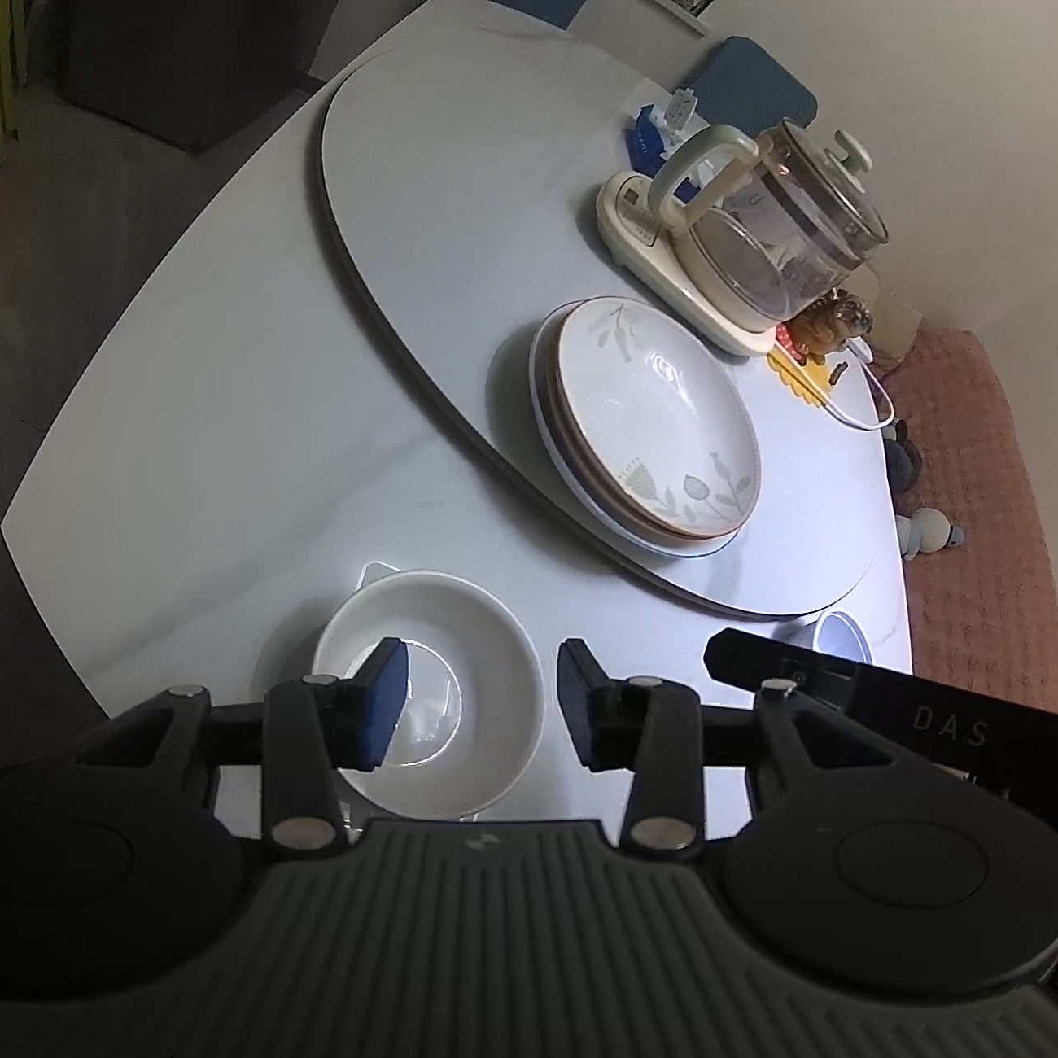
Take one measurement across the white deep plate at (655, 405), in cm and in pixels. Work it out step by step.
Actual span ≈ 18.7 cm
Edges: (578, 305), (742, 523)
Span in the image = √((742 - 578)² + (523 - 305)²) = 273 px
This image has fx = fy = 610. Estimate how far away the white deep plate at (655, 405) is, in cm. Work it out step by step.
Distance from the camera = focal length × actual span / span in the image = 610 × 18.7 / 273 = 41.8 cm
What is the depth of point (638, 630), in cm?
40.4
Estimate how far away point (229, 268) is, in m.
0.362
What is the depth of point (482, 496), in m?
0.389
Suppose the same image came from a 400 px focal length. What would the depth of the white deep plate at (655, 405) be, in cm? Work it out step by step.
Distance from the camera = focal length × actual span / span in the image = 400 × 18.7 / 273 = 27.4 cm
